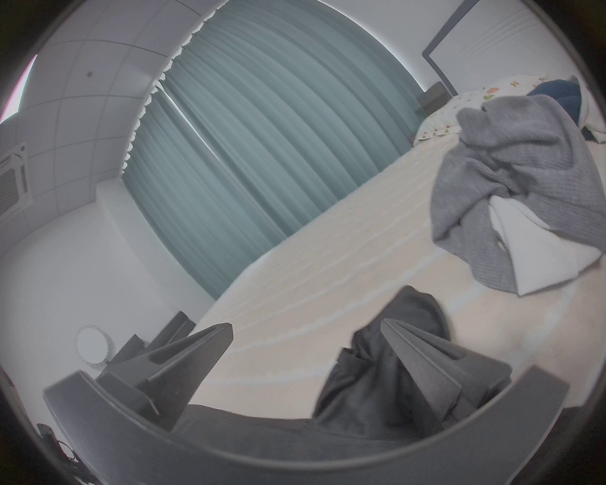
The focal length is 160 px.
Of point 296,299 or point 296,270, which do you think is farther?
point 296,270

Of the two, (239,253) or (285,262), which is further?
(239,253)

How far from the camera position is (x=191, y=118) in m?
1.18

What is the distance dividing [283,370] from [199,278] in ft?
7.82

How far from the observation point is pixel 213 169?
4.536 ft

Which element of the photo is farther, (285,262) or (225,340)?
(285,262)

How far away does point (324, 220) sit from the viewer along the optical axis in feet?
2.67

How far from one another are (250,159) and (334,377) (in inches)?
59.63

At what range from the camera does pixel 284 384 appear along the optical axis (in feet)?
0.54

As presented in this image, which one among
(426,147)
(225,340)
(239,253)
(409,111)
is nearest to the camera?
(225,340)

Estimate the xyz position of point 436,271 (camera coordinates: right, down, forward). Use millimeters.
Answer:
(156, 33, 157)

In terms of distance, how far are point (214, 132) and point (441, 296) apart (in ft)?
5.89

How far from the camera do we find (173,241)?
1847mm

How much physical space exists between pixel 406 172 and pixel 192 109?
6.249 ft

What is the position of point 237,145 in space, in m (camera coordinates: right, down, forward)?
(-0.566, -0.850, 1.248)

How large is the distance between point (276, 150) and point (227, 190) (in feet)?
2.03

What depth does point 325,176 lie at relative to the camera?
1243mm

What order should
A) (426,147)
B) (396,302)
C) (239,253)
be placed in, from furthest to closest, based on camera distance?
(239,253), (426,147), (396,302)

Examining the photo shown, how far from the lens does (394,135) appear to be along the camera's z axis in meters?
1.02

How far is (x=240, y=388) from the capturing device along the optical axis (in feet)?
0.65

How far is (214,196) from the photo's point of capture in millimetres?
1511

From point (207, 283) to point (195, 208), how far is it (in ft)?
3.56

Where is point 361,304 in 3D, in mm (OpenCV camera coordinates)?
(79, 83, 203)
